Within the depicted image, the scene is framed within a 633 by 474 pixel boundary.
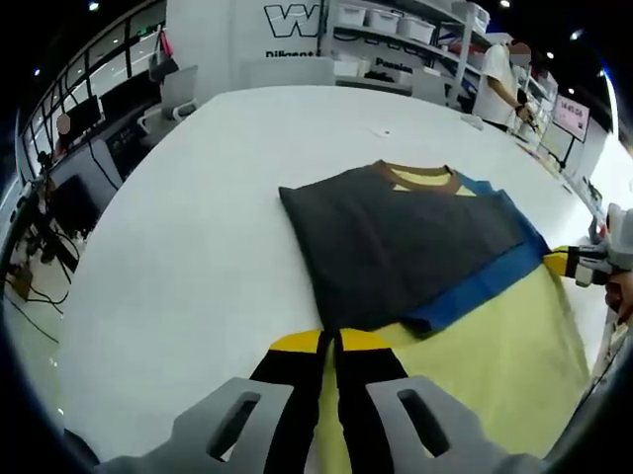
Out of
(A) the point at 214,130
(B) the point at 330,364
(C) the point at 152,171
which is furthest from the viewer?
(A) the point at 214,130

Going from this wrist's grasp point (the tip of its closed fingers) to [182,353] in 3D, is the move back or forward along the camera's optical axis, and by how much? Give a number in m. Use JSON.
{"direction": "back", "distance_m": 0.021}

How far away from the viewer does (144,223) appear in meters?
0.177

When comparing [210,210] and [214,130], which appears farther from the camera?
[214,130]

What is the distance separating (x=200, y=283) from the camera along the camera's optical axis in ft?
0.461

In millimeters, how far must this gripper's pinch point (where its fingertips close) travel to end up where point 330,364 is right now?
31

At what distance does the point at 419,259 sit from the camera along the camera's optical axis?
0.523ft

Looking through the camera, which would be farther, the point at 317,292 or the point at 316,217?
the point at 316,217

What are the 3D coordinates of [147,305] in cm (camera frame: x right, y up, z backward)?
(-14.1, -5.6, -12.0)

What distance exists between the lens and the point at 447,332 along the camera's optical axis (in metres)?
0.122

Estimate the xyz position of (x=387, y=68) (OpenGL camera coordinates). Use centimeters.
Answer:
(83.0, 212.1, -190.9)

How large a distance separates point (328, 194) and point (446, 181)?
0.581 ft

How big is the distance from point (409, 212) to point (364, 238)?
6.5 centimetres

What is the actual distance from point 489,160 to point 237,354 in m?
0.596

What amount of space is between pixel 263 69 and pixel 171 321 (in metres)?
1.019

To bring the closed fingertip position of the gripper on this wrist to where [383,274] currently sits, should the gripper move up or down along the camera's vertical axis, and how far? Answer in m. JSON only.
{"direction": "up", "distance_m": 0.023}

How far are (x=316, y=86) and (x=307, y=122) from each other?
0.533 meters

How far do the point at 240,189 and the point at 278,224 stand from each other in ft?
0.239

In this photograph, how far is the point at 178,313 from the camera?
0.400 ft

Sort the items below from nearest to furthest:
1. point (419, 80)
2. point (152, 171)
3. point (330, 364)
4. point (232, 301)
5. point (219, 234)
point (330, 364), point (232, 301), point (219, 234), point (152, 171), point (419, 80)

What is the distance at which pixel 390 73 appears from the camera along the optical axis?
1799 millimetres

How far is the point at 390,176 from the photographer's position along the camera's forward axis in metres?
0.240

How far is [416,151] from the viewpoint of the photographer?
1.035ft

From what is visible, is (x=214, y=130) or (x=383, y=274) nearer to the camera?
(x=383, y=274)

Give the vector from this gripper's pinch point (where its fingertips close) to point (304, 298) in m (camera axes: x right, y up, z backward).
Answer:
(-0.009, 0.008, -0.016)

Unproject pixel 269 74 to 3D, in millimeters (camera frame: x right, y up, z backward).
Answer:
(-235, 740, -723)

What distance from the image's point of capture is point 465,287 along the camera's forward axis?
0.144m
